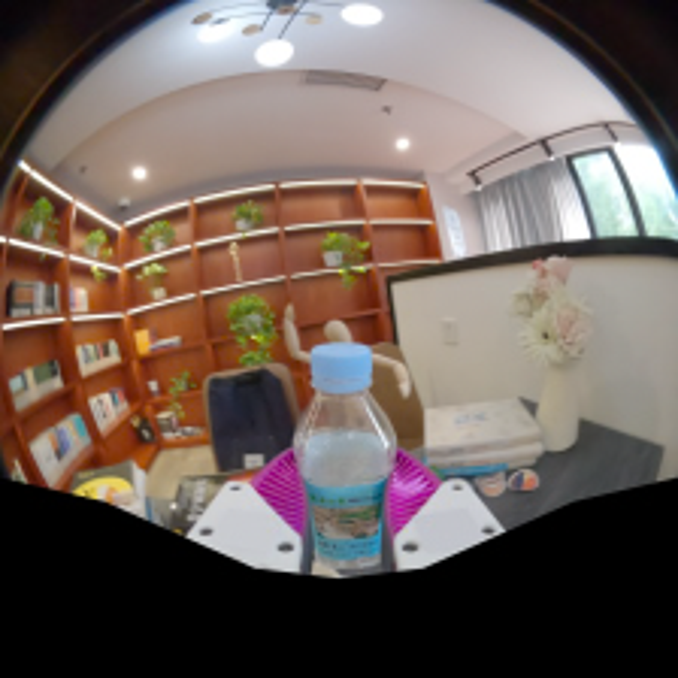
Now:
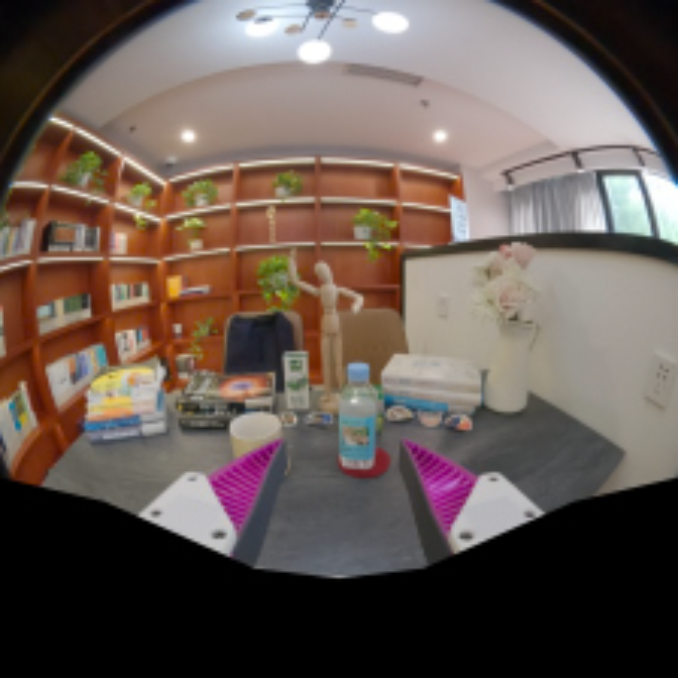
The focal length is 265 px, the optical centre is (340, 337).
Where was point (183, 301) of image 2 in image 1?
[154, 356]
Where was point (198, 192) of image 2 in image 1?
[155, 234]
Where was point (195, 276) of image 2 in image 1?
[163, 328]
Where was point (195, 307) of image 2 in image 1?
[167, 361]
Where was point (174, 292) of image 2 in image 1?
[143, 347]
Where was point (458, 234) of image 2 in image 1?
[457, 249]
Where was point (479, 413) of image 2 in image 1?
[541, 461]
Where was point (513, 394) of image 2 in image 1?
[567, 429]
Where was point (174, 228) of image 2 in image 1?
[134, 277]
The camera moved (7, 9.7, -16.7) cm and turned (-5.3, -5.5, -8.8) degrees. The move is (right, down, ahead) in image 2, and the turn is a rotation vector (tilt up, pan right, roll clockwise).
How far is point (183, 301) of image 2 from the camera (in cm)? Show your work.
In image 1: (154, 356)
Lens distortion: too large to triangulate
Estimated depth ≈ 244.1 cm
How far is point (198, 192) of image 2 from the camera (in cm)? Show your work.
In image 1: (155, 234)
Lens distortion: too large to triangulate
Estimated depth ≈ 202.2 cm
